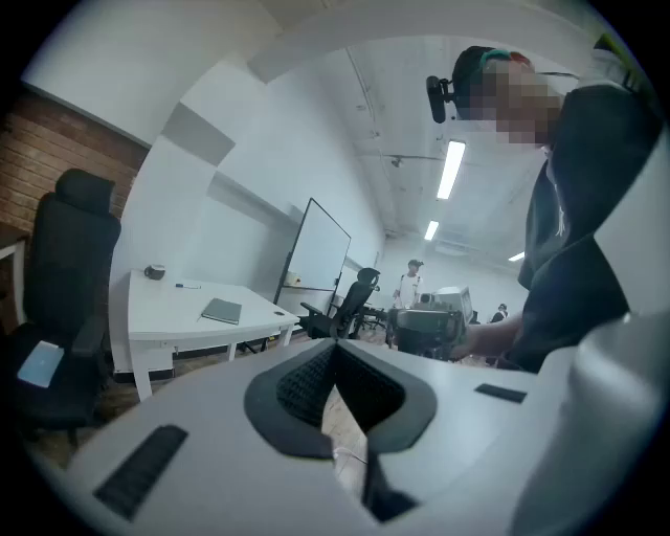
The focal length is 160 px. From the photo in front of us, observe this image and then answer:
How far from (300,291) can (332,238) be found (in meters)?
0.864

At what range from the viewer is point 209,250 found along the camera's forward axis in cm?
101.7

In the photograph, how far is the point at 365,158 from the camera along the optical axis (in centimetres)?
233.5

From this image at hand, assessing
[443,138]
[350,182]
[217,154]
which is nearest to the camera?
[217,154]

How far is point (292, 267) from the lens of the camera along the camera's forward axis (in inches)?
56.99

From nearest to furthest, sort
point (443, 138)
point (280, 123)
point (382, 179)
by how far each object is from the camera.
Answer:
point (280, 123) < point (443, 138) < point (382, 179)

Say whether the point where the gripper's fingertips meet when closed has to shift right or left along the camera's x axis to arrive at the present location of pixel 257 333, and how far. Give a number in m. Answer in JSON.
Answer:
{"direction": "left", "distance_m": 0.360}

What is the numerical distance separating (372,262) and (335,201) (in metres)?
2.711

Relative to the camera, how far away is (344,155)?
2004 millimetres

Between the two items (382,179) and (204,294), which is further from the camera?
(382,179)

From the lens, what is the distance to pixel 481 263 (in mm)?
3746

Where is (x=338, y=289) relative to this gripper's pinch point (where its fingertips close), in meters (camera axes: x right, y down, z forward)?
(0.073, 0.427, 2.927)

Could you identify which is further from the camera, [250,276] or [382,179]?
[382,179]

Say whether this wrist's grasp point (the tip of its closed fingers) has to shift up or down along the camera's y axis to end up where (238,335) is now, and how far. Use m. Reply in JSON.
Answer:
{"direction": "down", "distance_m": 0.236}

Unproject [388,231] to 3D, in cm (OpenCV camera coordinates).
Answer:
(178.4, -108.3, 496.6)

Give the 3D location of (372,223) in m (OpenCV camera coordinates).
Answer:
(0.907, -0.999, 3.681)

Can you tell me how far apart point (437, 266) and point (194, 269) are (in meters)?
5.418

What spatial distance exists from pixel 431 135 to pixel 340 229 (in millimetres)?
1797

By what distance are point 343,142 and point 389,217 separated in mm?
2591

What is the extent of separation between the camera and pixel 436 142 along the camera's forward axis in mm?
1594

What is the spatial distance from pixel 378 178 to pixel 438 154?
3.912ft

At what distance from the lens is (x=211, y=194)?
0.914 m

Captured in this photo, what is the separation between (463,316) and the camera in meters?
0.207

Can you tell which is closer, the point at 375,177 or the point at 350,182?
the point at 350,182

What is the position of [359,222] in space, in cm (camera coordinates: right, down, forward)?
(49.2, -83.4, 301.6)

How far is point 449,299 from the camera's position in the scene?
239 mm

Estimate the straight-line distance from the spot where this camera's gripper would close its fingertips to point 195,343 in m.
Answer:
0.602
